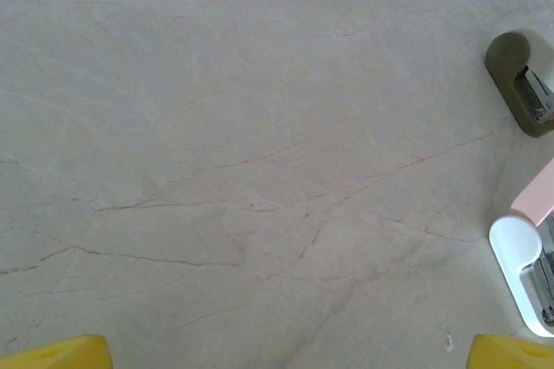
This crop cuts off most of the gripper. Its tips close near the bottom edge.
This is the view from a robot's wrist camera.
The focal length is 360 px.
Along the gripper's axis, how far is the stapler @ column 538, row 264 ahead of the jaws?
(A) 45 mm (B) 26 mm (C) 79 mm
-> C
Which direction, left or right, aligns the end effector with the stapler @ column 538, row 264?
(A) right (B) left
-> A
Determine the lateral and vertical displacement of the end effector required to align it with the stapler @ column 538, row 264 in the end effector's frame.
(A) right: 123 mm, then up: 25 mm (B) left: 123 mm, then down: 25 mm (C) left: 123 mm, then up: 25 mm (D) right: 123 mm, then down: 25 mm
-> D
